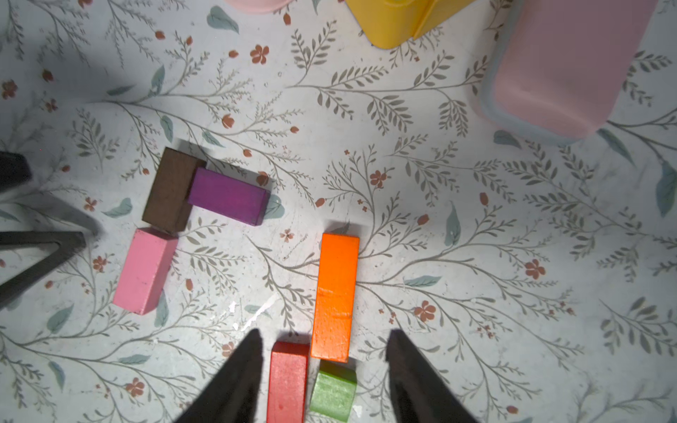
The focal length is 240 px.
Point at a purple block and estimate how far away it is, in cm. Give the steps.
Pixel: (222, 194)
Edge pixels: (192, 184), (265, 209)
Span in pixels = √((265 − 192)² + (209 − 184)²) = 77 px
Real span ≈ 6.2 cm
Distance from the camera = focal length × real span / span in pixels = 240 × 6.2 / 77 = 19.3 cm
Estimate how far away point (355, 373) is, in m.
0.192
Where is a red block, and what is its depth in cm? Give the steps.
Pixel: (285, 386)
Edge pixels: (269, 381), (306, 384)
Span in pixels = √((306 − 269)² + (384 − 381)²) = 37 px
Real span ≈ 2.9 cm
Distance from the camera = focal length × real span / span in pixels = 240 × 2.9 / 37 = 18.8 cm
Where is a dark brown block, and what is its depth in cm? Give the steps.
Pixel: (168, 207)
Edge pixels: (161, 228), (186, 154)
Span in pixels = √((186 − 161)² + (228 − 154)²) = 78 px
Real span ≈ 6.0 cm
Distance from the camera = focal length × real span / span in pixels = 240 × 6.0 / 78 = 18.5 cm
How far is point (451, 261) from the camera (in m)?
0.192
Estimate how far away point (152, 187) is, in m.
0.193
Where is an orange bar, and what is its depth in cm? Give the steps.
Pixel: (330, 347)
Edge pixels: (316, 296), (353, 299)
Span in pixels = √((353 − 316)² + (299 − 296)²) = 37 px
Real span ≈ 2.9 cm
Distance from the camera = focal length × real span / span in pixels = 240 × 2.9 / 37 = 18.8 cm
